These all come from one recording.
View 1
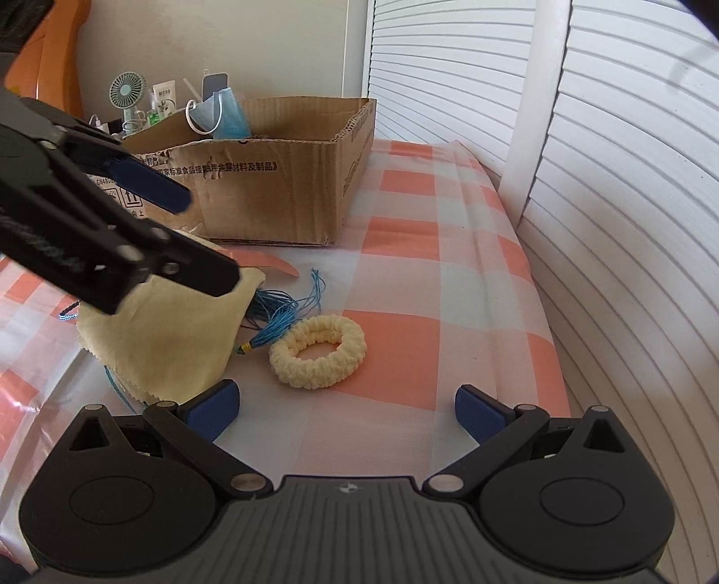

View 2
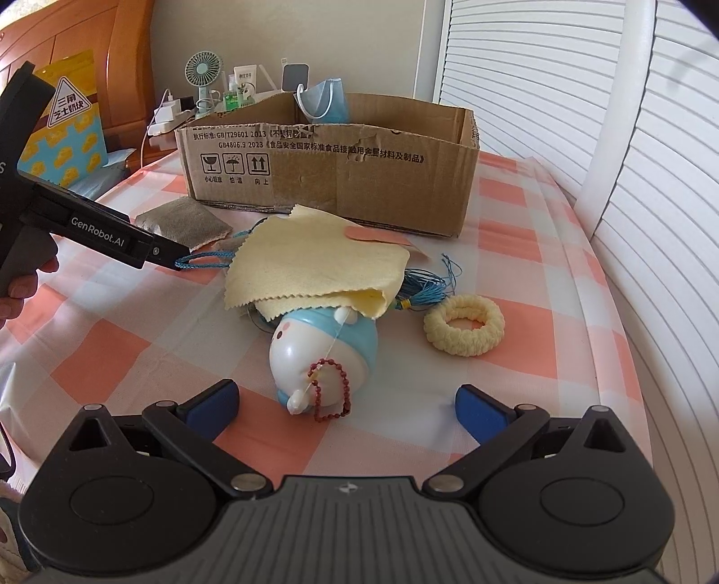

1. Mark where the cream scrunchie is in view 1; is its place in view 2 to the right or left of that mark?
right
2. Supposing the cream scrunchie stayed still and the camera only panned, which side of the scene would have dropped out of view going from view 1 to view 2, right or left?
right
